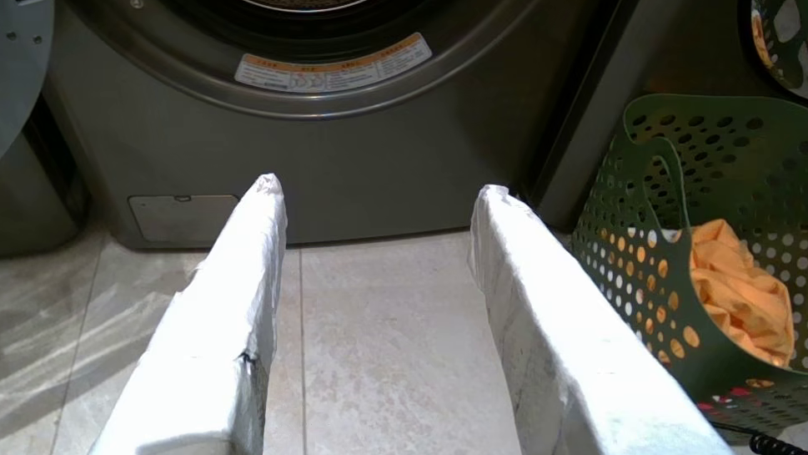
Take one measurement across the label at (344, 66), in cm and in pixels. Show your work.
Physical span ≈ 23.5 cm
Edge pixels: (235, 80), (431, 55)
Apparent span = √((431 - 235)² + (80 - 55)²) = 198 px
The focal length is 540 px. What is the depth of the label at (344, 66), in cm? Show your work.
Depth = focal length · physical span / apparent span = 540 · 23.5 / 198 = 64.1 cm
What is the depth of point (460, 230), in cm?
93.0
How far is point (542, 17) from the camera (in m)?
0.610
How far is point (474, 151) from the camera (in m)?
0.769
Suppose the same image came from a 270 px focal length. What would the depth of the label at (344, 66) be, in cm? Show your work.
Depth = focal length · physical span / apparent span = 270 · 23.5 / 198 = 32.0 cm
